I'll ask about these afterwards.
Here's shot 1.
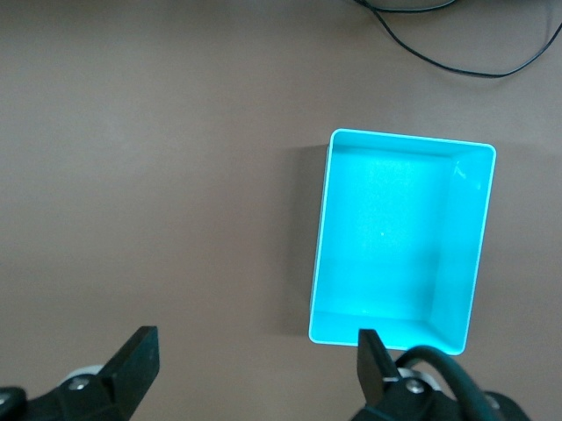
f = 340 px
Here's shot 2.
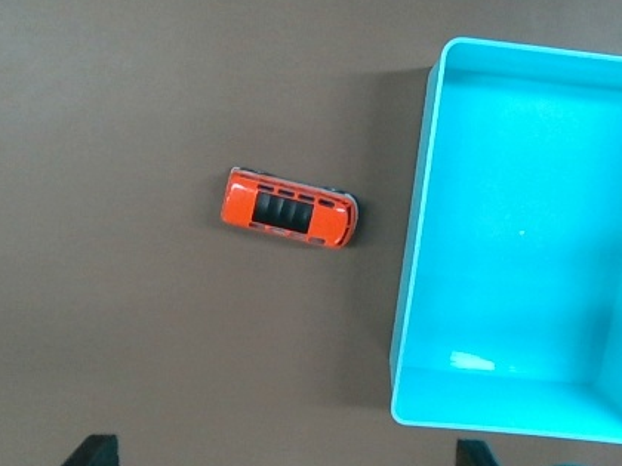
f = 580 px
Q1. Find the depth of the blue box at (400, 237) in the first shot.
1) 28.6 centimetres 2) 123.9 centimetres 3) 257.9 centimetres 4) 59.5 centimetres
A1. 4) 59.5 centimetres

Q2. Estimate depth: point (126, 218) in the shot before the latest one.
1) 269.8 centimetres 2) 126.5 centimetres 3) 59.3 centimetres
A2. 3) 59.3 centimetres

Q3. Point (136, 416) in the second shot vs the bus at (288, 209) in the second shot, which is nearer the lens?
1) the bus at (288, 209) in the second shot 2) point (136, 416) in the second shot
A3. 1) the bus at (288, 209) in the second shot

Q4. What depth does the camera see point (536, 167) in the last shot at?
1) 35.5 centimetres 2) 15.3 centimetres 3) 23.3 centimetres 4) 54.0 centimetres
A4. 4) 54.0 centimetres

